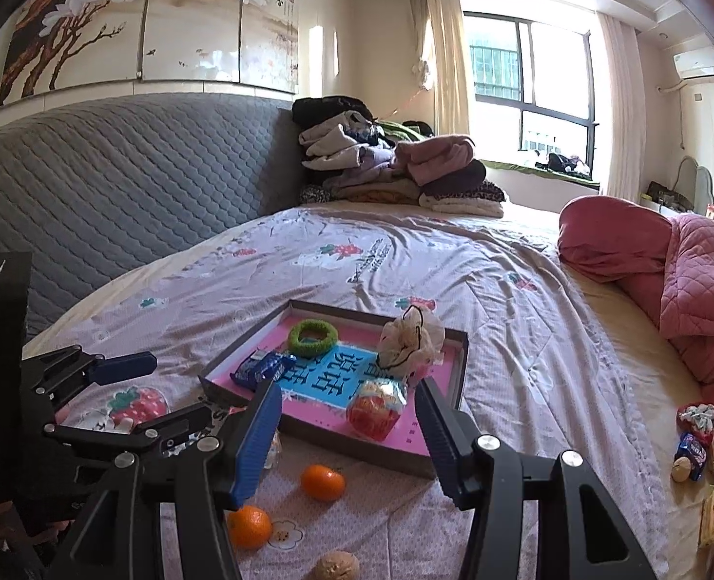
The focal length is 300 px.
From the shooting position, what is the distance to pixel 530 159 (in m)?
2.477

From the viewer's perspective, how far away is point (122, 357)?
167 millimetres

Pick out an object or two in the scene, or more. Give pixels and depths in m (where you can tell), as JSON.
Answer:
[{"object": "shallow brown tray", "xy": [463, 362], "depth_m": 0.369}, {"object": "walnut", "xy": [337, 570]}, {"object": "wrapped red-orange packet", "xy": [378, 408], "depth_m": 0.269}, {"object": "pink quilt", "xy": [695, 279]}]

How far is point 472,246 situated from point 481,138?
2.794 m

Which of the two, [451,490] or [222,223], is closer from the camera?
[451,490]

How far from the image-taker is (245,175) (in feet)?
3.734

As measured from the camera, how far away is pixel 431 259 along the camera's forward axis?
71.6 centimetres

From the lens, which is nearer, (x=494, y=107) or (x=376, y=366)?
(x=376, y=366)

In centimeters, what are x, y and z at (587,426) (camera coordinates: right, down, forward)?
(28.1, 15.8, 25.3)

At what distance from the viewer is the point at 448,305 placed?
0.534m

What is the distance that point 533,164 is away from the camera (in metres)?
2.433

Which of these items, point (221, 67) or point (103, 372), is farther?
point (221, 67)

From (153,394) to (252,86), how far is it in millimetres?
1665

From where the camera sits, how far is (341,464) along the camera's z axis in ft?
0.845

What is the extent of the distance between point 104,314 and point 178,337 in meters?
0.242

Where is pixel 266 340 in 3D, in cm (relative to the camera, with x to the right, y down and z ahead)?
(-14.1, 7.8, 44.8)

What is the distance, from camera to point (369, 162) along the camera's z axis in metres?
1.349

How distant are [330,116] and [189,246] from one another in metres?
0.989
